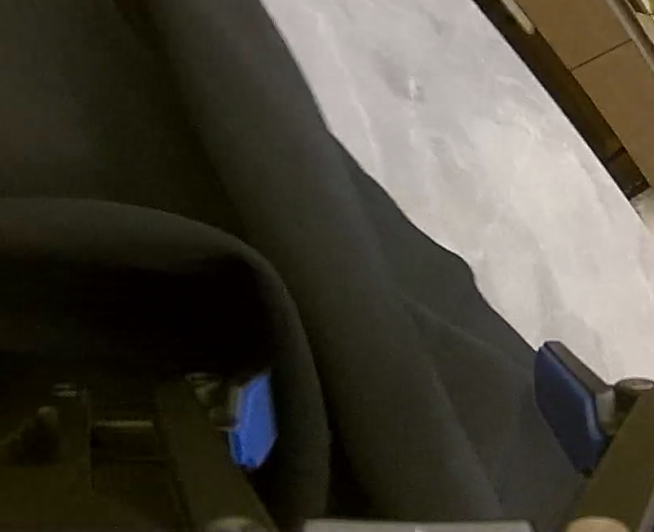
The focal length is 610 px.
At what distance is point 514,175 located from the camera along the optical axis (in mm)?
353

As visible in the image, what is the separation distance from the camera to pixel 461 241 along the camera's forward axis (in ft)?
0.95

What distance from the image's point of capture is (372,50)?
0.29 meters

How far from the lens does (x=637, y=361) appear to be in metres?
0.40

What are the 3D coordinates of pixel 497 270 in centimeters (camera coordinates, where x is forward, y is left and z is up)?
(30.5, -8.7, -0.3)

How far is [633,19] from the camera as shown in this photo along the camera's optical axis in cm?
127.4

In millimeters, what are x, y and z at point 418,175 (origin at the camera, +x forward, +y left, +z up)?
(283, -43, 42)

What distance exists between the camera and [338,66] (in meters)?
0.27

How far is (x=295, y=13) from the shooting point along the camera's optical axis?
255 millimetres

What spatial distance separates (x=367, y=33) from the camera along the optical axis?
289 mm

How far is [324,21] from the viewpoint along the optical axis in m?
0.27

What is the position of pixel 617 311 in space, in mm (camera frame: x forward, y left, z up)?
(406, -208, -36)
